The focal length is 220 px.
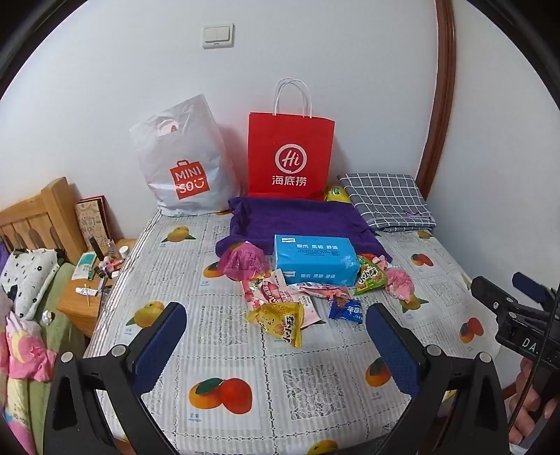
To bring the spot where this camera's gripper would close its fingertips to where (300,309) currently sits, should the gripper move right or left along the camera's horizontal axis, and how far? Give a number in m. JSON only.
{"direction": "right", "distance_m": 0.038}

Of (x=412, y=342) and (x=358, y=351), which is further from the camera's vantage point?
(x=358, y=351)

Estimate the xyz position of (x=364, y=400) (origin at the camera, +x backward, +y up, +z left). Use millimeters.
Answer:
(-220, -217, -121)

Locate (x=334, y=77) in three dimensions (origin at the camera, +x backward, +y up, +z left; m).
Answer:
(-0.492, 0.503, -0.175)

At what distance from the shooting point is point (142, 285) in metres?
0.359

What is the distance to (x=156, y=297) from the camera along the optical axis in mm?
342

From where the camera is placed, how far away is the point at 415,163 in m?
0.698

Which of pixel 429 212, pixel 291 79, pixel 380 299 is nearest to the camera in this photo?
pixel 380 299

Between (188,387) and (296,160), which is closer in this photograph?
(188,387)

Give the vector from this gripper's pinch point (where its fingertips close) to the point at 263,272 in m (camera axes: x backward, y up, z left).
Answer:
(-0.239, -0.016, 0.022)

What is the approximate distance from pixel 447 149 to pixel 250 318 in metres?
0.885

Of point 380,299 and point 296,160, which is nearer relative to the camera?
point 380,299

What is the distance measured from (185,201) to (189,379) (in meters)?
0.437

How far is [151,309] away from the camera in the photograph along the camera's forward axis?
0.318 m

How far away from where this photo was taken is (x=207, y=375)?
0.802 ft

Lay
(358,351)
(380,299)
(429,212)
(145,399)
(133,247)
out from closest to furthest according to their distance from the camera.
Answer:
(145,399) < (358,351) < (380,299) < (133,247) < (429,212)

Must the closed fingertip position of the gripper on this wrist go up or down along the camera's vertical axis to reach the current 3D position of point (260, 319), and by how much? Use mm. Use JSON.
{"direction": "down", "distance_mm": 73}

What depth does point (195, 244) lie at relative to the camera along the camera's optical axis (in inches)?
18.61

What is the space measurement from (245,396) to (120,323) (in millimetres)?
240

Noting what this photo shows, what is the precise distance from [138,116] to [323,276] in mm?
699

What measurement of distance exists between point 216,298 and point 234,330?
0.242ft

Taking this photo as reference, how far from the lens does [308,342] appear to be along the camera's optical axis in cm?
30.0

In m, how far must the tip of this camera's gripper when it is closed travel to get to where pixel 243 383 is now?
0.194

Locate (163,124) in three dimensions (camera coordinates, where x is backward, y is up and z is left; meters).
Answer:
(-0.387, 0.269, 0.255)

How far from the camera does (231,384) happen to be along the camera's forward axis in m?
0.238

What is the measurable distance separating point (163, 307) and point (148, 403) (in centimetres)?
17.3

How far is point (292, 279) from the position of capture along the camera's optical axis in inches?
14.97
